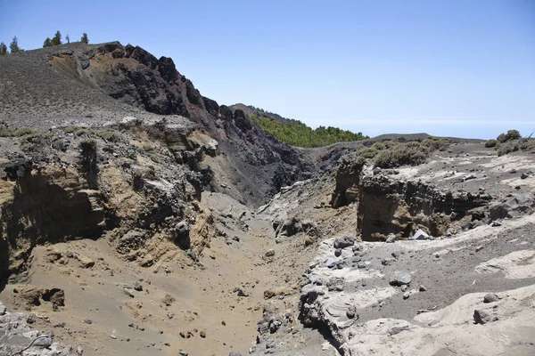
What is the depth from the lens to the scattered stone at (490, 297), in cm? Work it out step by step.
Opposite edges: (483, 301), (499, 297)
Physical size across the line of sight ≈ 24.1 cm
Apparent size = √((499 - 483)² + (301 - 297)²) = 16 px
Focal length ≈ 430 px
Distance from the camera = focal length × physical size / apparent size = 430 × 24.1 / 16 = 647.7 cm
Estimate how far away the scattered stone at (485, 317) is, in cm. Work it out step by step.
Opposite edges: (473, 316), (498, 318)
Physical size across the line of sight ≈ 34.5 cm
Apparent size = √((498 - 473)² + (318 - 316)²) = 25 px
Distance from the camera = focal length × physical size / apparent size = 430 × 34.5 / 25 = 593.4 cm
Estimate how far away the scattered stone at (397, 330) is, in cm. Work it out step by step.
Opposite edges: (389, 333), (408, 325)
Physical size across the line of sight ≈ 32.1 cm
Apparent size = √((408 - 389)² + (333 - 325)²) = 21 px
Distance from the camera = focal length × physical size / apparent size = 430 × 32.1 / 21 = 657.3 cm
